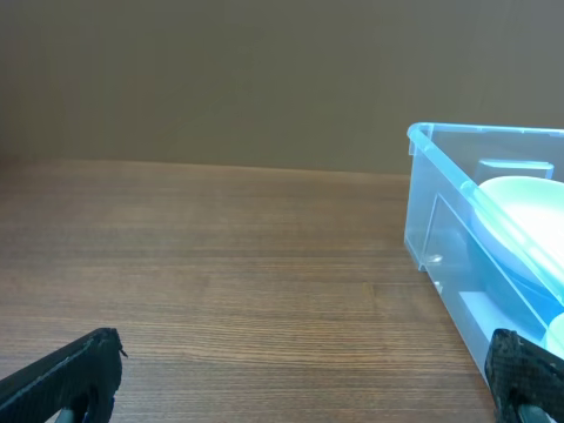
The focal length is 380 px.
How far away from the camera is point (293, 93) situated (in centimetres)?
56.2

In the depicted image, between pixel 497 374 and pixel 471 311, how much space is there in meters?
0.256

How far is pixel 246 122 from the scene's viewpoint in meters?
0.589

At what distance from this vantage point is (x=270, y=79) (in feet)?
1.810

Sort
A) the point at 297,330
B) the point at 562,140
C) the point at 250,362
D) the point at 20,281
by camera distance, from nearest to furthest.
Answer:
the point at 250,362, the point at 297,330, the point at 20,281, the point at 562,140

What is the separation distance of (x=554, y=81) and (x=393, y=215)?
321 millimetres

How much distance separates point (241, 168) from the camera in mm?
620

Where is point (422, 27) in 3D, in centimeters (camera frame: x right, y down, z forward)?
(19.1, -25.0, 50.4)

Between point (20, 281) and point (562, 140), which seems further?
point (562, 140)

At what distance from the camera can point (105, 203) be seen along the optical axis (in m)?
0.507

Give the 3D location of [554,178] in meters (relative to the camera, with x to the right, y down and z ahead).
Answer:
(0.316, -0.039, 0.420)

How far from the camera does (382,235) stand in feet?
1.512

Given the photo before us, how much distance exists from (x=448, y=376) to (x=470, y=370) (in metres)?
0.022

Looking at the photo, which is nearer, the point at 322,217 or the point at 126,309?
the point at 126,309

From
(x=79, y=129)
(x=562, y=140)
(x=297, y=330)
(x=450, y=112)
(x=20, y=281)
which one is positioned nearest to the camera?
(x=297, y=330)

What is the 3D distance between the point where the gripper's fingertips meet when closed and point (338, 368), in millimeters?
221

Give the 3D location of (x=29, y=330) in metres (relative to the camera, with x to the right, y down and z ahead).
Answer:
(-0.205, 0.097, 0.322)

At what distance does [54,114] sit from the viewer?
1.955 feet

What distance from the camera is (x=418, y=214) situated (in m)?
0.395

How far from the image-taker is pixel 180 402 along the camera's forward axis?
268 mm

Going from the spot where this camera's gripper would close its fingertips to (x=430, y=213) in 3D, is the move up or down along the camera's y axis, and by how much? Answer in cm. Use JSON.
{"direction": "up", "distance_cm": 3.2}

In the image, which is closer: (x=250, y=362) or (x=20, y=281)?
(x=250, y=362)

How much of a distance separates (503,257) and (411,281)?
0.523 feet

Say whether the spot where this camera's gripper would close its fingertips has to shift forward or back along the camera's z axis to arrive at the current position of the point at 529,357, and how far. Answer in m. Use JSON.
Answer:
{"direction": "back", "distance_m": 0.020}

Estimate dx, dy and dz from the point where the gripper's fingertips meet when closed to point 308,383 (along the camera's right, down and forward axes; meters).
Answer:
(0.015, 0.094, 0.187)

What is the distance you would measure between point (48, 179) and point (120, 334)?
1.134 ft

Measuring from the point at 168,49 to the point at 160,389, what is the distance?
0.444 metres
